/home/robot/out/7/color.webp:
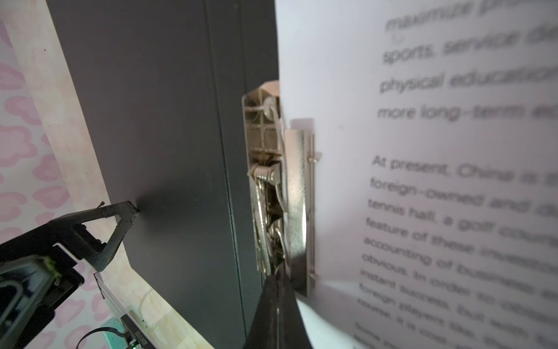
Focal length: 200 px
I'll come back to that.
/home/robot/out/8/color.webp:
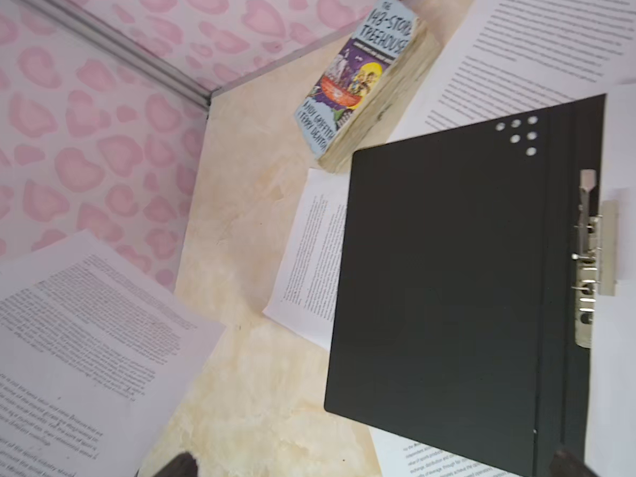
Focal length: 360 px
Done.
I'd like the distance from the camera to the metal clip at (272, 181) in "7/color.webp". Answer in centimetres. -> 7 cm
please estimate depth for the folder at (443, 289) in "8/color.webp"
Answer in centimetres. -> 35 cm
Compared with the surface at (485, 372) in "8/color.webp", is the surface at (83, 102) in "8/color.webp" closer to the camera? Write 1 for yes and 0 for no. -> 0
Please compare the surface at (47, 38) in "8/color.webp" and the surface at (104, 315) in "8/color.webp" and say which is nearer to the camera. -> the surface at (104, 315) in "8/color.webp"
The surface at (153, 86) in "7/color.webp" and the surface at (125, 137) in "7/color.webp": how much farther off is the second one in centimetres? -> 4 cm
